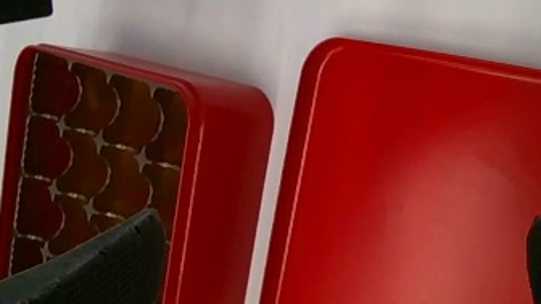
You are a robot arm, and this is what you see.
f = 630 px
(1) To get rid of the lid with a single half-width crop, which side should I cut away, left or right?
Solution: right
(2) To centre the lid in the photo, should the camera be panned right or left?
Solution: right
